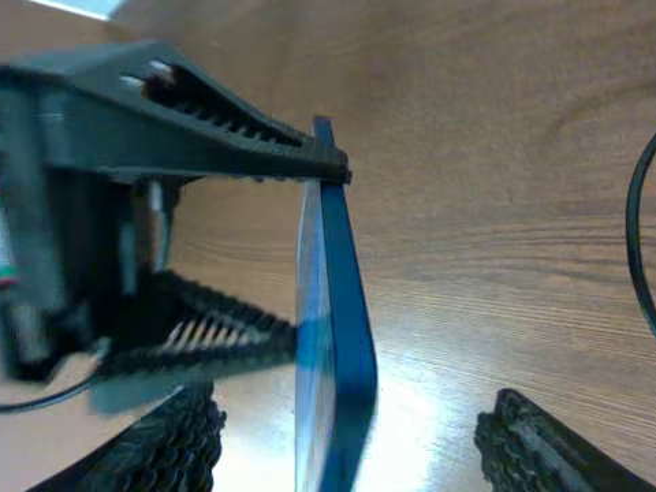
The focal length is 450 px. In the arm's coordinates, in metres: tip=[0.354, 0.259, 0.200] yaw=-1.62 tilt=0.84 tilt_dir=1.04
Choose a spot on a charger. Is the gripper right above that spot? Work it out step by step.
Charger: pixel (636, 260)
Spot straight below the gripper: (354, 407)
Error right in the image ≈ 0.006 m
Error up in the image ≈ 0.017 m
Image right, in the arm's axes = (cos(yaw), sin(yaw)) = (cos(-1.62), sin(-1.62)) = (-0.049, -0.999)
Image up, in the arm's axes = (-sin(yaw), cos(yaw)) = (0.999, -0.049)
Move = error right · image right + error up · image up = 0.006 · (-0.049, -0.999) + 0.017 · (0.999, -0.049) = (0.017, -0.007) m
Target = tip + move = (0.354, 0.259) + (0.017, -0.007) = (0.371, 0.252) m
Length of the move = √(0.017² + (-0.007)²) = 0.018 m
Lined up (within 0.02 m)? 0.018 < 0.02, so yes
